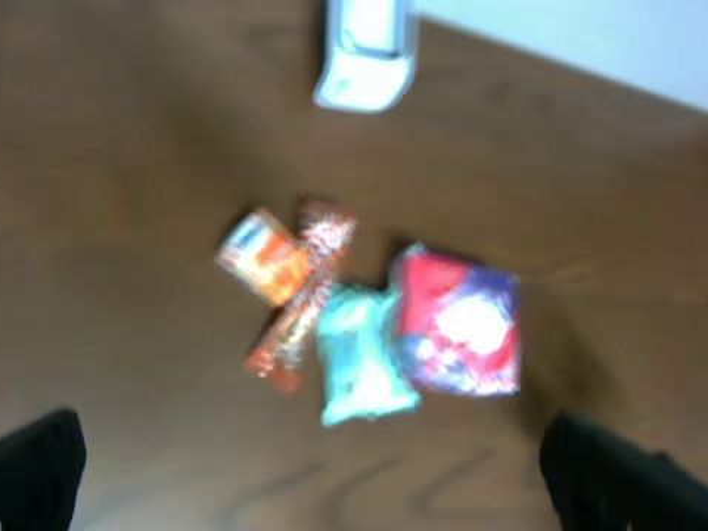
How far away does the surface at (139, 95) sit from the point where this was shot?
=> 0.421 metres.
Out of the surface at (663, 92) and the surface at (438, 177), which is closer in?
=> The surface at (438, 177).
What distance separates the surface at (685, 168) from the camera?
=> 0.814 metres.
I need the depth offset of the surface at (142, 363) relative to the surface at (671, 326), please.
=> -0.328 metres.
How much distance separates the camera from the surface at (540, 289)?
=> 0.600 metres.
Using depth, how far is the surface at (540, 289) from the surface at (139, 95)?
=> 0.493 metres.
